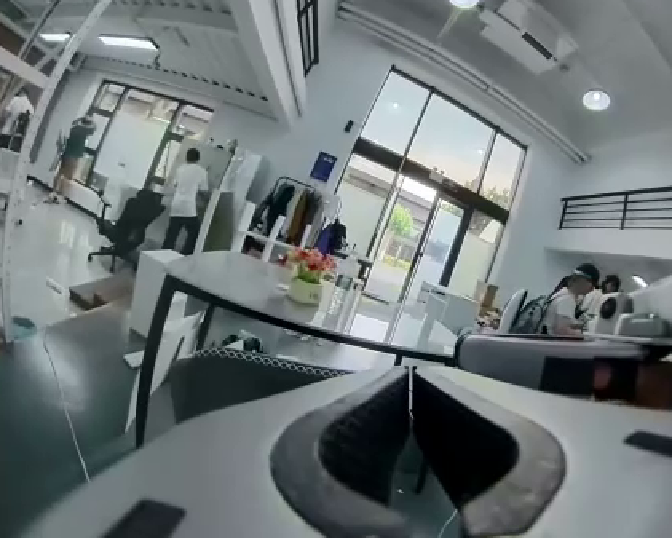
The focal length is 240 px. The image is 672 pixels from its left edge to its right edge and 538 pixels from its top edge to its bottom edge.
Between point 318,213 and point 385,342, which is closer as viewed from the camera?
point 385,342

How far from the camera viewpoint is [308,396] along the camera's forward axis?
0.08 m

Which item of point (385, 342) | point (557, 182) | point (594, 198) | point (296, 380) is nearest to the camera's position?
point (296, 380)

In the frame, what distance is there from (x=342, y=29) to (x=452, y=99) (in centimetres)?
263.3

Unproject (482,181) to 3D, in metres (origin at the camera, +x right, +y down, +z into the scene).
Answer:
(2.897, -1.786, 4.027)

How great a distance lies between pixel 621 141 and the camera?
2209 mm

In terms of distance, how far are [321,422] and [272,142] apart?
4.40 m

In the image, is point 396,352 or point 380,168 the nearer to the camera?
point 396,352

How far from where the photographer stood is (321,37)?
10.513 feet

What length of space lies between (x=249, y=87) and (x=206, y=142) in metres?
1.14

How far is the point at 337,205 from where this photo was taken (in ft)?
11.99

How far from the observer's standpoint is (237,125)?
12.306 ft

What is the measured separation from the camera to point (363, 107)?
369.6 cm

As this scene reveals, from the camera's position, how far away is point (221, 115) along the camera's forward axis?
373.2 cm

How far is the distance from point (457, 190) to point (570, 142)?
2.94 m

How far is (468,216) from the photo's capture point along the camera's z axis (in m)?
4.13

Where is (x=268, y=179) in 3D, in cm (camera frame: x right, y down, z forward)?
(-112.5, -140.8, 383.2)

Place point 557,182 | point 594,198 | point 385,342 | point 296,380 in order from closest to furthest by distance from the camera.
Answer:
1. point 296,380
2. point 385,342
3. point 594,198
4. point 557,182

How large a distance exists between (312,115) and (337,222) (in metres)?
1.94

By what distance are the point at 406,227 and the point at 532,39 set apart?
378.6 centimetres

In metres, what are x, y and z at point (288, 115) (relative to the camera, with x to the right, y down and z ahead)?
(-0.838, -2.285, 3.350)

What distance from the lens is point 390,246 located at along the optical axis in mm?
4314

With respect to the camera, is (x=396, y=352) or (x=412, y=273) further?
(x=412, y=273)
